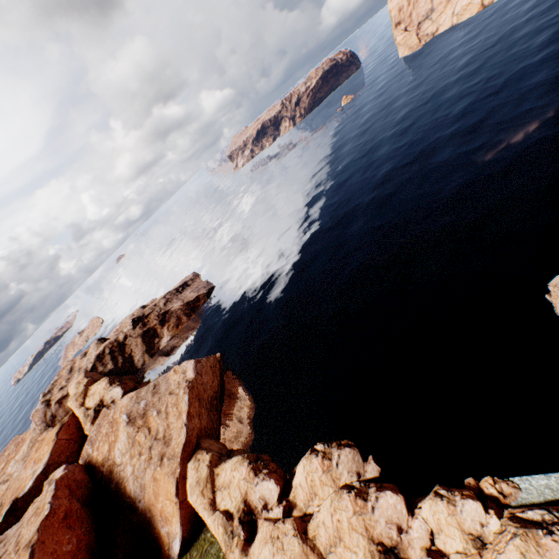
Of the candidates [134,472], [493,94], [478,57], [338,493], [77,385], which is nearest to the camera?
[338,493]

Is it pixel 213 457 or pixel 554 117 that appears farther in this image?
pixel 554 117

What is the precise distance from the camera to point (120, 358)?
71438mm

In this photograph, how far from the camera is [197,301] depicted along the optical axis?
74188 mm

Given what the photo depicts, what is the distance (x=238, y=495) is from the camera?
2798 cm

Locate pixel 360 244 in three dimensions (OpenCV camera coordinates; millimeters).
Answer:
(14200, -6217, 49125)

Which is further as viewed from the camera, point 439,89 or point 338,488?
point 439,89

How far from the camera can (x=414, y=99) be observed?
256 ft

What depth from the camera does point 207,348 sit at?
58250mm

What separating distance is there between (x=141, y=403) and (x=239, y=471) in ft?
73.3

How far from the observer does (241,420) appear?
39.1m

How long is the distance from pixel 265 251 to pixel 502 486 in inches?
2375

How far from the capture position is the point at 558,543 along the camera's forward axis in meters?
14.3

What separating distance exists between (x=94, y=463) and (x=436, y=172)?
248 feet

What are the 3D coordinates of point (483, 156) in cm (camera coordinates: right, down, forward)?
(3222, -1939, 4416)

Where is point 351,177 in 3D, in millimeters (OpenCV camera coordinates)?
(17950, -25348, 69625)

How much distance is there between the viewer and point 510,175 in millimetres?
38156

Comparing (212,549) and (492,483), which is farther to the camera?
(212,549)

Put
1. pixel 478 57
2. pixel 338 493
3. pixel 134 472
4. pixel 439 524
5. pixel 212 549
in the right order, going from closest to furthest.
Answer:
pixel 439 524 < pixel 338 493 < pixel 212 549 < pixel 134 472 < pixel 478 57

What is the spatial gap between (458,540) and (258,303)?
4408cm

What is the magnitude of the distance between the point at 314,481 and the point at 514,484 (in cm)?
1549

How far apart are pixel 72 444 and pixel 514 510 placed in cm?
6904

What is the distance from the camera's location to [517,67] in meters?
55.4
